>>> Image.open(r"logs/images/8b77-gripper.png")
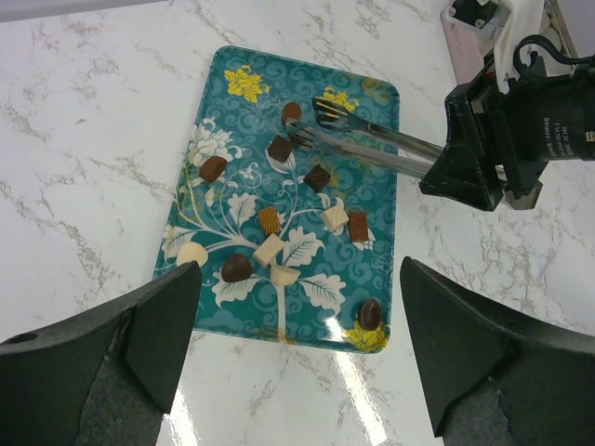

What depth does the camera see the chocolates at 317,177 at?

45 cm

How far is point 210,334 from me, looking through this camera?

39 cm

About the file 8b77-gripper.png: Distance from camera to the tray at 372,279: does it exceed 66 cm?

no

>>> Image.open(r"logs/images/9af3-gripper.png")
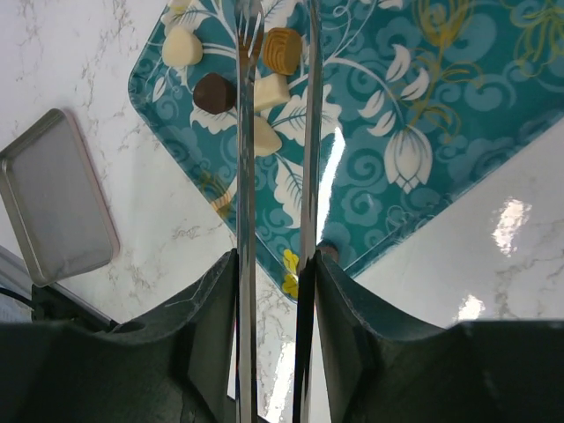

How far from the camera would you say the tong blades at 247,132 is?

15 cm

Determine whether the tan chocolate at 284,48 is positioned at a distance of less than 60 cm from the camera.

yes

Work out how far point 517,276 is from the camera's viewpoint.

22 cm

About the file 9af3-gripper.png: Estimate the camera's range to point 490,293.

23 cm

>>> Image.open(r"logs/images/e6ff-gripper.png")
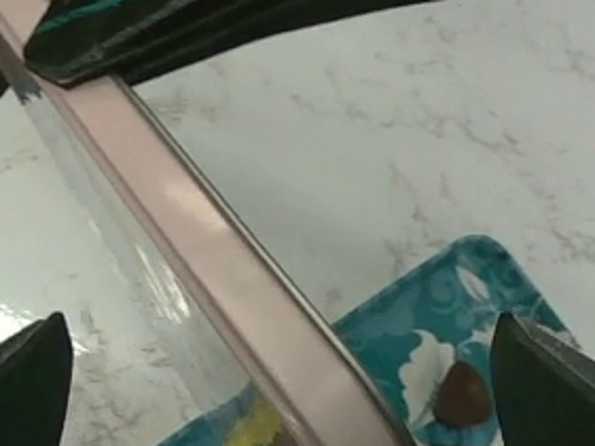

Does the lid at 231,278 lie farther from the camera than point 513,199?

no

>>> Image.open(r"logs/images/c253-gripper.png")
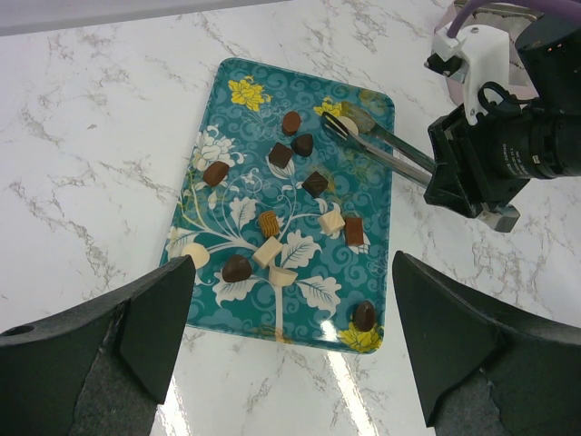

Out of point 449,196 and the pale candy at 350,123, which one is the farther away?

the pale candy at 350,123

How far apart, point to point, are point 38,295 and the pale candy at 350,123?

44 cm

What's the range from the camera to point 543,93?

23 cm

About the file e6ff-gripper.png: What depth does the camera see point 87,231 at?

42 cm

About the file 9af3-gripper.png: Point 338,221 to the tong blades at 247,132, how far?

13 cm

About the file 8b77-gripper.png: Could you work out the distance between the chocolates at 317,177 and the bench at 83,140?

29 cm

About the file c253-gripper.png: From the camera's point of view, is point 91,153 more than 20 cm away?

yes

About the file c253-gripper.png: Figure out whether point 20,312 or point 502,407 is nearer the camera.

point 502,407

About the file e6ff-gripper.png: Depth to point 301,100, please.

50 cm

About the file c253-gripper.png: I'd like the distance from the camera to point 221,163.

44 cm

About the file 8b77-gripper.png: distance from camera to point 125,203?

42 cm

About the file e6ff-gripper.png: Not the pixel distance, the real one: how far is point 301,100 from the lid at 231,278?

38 cm

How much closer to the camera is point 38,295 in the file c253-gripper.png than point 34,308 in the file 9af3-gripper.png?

10 cm

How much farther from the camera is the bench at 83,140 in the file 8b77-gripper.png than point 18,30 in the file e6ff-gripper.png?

27 cm

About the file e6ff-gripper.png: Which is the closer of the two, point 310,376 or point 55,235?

point 310,376

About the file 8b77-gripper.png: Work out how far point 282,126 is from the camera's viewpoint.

48 cm

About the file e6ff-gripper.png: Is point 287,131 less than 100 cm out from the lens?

yes

